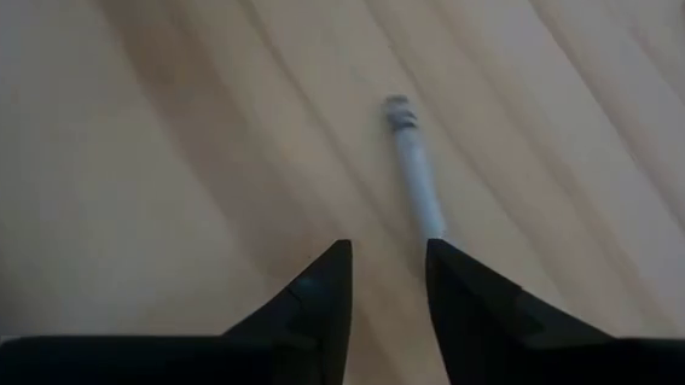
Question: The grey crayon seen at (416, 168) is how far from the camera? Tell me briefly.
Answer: 14.4 cm from the camera.

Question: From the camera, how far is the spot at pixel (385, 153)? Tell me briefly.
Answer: 14.5 cm from the camera.

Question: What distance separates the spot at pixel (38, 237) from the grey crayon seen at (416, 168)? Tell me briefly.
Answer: Somewhere around 14.2 cm.

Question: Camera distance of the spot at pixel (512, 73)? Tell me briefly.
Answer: Close to 14.7 cm.

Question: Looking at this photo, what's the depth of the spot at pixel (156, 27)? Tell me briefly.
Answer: It's roughly 15.2 cm from the lens.

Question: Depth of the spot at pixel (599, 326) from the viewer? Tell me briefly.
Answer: 13.7 cm from the camera.

